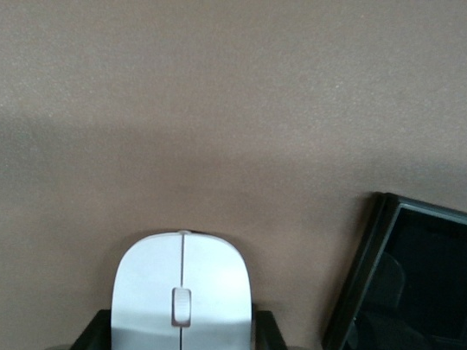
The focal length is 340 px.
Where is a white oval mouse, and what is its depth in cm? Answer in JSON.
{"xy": [181, 306], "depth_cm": 13.1}
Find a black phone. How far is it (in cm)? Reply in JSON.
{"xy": [406, 319], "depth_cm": 14.5}
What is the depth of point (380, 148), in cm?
13.9
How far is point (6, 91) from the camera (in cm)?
13.1
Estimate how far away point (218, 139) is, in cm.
13.7
